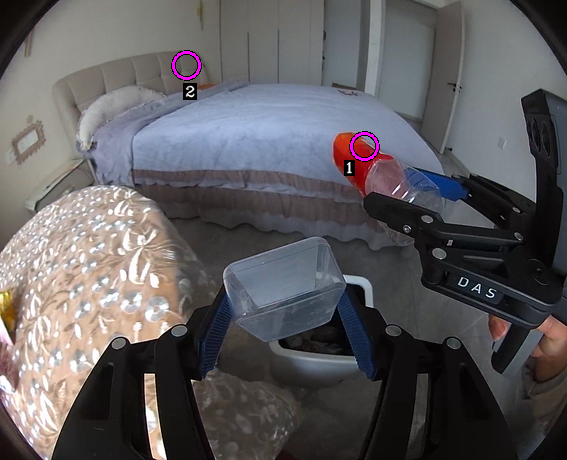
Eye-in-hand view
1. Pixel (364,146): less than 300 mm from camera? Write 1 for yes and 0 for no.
1
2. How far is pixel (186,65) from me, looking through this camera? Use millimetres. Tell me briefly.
The camera is 1678 mm from pixel (186,65).
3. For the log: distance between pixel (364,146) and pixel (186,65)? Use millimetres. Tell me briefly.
2644 mm or so.
